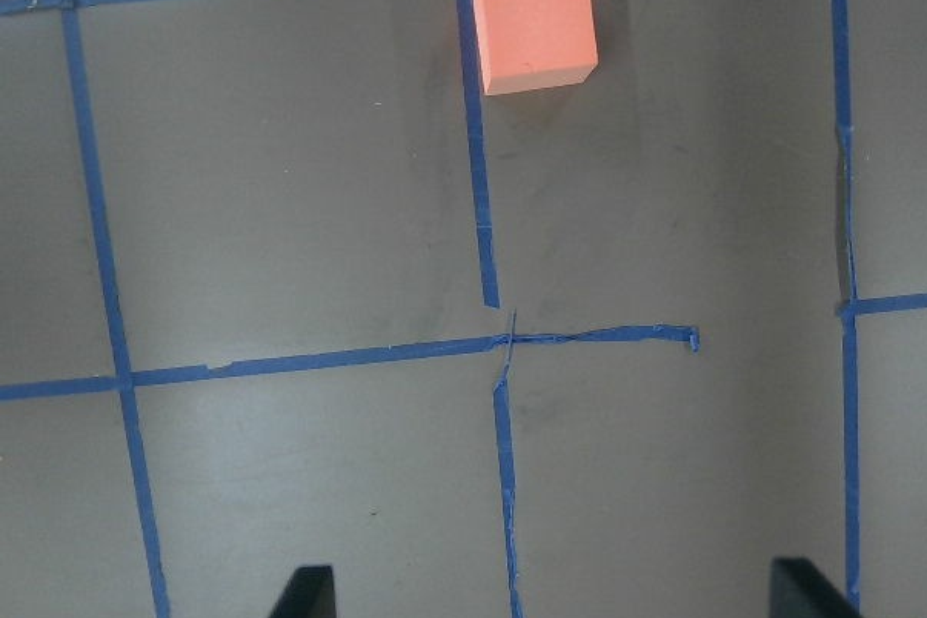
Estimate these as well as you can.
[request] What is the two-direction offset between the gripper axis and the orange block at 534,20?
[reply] right 0.7 cm, then up 19.8 cm
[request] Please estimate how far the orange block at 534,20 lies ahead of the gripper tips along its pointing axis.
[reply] 25.4 cm
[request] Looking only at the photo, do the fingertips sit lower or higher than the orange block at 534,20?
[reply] lower
